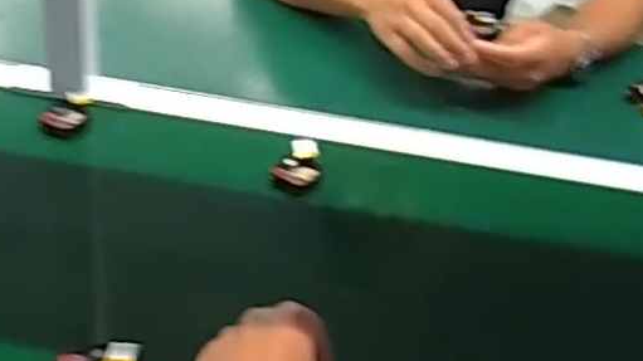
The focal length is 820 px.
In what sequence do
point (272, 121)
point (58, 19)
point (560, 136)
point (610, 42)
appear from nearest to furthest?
point (58, 19) < point (272, 121) < point (560, 136) < point (610, 42)

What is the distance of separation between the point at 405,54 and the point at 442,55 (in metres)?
0.043

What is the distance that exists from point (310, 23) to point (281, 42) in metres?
0.044

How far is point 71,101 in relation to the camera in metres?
0.752

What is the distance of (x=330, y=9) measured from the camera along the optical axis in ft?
3.080

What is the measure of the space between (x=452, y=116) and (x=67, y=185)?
1.432 ft

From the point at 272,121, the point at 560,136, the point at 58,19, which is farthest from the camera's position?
the point at 560,136

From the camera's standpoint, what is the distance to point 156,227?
92.8cm

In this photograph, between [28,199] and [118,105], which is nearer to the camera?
[118,105]

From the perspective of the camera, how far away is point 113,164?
78.1 cm

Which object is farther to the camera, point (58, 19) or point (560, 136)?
point (560, 136)

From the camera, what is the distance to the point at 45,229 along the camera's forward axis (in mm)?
903

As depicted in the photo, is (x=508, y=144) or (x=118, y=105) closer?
(x=118, y=105)

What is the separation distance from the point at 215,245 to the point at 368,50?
0.300 meters

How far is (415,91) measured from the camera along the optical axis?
0.960m

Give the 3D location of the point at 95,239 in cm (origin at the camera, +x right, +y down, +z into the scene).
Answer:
(-25.8, 6.7, 92.1)

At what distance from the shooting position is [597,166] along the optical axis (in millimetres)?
838

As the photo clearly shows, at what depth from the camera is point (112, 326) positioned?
0.955 metres

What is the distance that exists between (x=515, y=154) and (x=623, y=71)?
217 mm

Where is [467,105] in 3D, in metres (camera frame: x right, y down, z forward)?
(0.166, -0.086, 0.943)

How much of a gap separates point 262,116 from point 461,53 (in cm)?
20.6

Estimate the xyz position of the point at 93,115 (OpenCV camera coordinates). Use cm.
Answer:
(-21.8, -6.3, 77.1)

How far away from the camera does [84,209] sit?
2.976 ft
